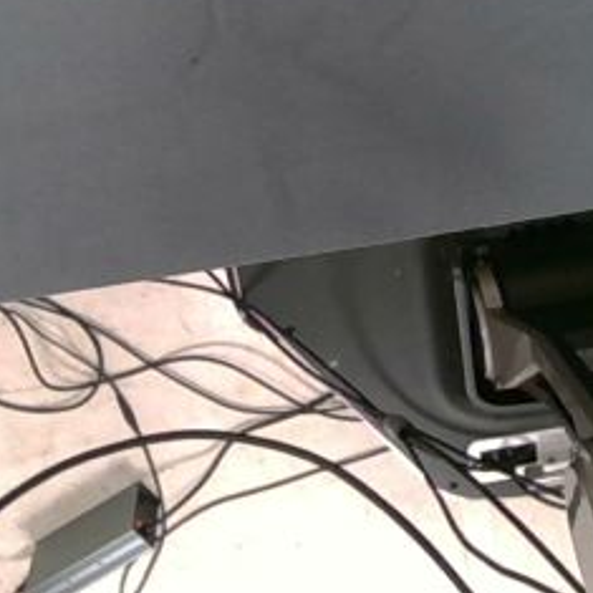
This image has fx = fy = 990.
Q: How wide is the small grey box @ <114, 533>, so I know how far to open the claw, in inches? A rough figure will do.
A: 4 inches
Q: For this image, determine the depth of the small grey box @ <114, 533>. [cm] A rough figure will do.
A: 163 centimeters
